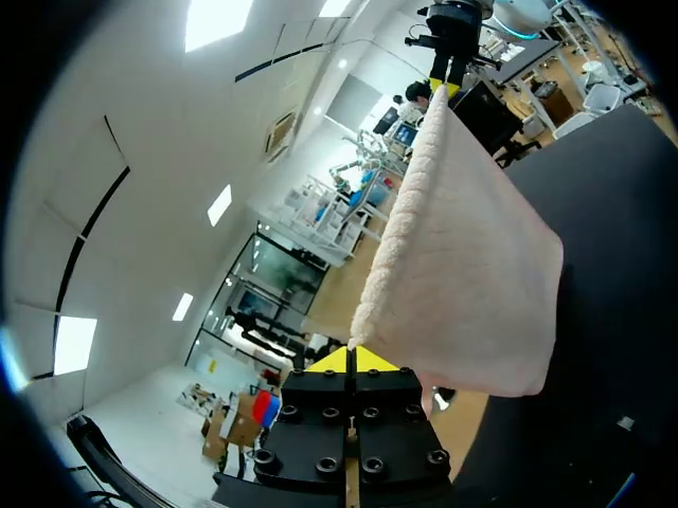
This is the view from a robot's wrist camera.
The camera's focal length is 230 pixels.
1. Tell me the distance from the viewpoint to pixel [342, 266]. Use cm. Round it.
451 centimetres
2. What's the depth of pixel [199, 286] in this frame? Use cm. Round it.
351 centimetres
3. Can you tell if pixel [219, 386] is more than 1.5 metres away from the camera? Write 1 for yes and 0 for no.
1
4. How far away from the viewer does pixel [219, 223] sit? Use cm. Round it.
312 centimetres
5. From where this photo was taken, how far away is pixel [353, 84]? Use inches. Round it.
139 inches
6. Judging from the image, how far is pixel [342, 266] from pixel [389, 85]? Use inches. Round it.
153 inches
